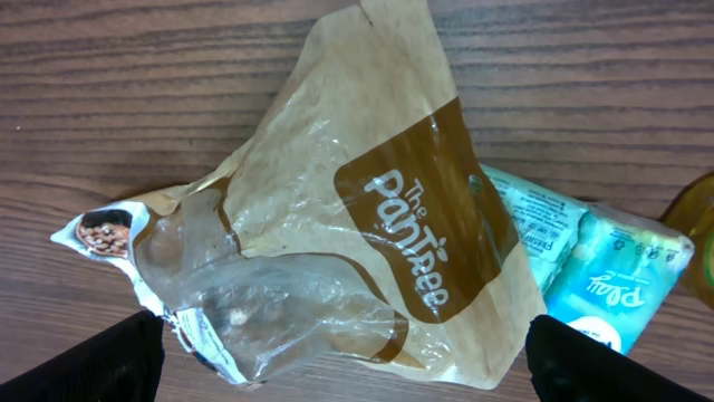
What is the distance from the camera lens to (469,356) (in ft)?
0.474

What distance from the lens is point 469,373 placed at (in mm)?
147

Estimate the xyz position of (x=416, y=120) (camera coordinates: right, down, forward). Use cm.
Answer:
(2.1, -2.7, 12.3)

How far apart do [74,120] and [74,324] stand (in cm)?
13.7

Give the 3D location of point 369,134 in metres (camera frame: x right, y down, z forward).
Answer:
(0.005, -0.021, 0.120)

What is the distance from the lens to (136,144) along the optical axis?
0.189 metres

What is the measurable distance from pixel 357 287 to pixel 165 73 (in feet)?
0.453

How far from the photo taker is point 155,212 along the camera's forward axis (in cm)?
17.7

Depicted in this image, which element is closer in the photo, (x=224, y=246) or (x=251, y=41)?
(x=224, y=246)

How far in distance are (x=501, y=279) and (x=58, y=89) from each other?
0.753 ft

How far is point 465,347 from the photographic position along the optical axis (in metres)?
0.144

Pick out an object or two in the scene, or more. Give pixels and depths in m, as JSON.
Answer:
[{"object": "tissue pack", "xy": [569, 251], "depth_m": 0.160}, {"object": "bag", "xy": [334, 223], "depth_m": 0.130}]

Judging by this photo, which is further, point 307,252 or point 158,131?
point 158,131

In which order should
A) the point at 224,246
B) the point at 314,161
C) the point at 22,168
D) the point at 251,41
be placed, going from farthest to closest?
the point at 22,168 > the point at 251,41 > the point at 224,246 > the point at 314,161

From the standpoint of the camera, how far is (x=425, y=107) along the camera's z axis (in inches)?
4.88

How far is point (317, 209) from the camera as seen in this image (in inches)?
5.05

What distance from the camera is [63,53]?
0.176m

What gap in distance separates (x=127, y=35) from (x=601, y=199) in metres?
0.246
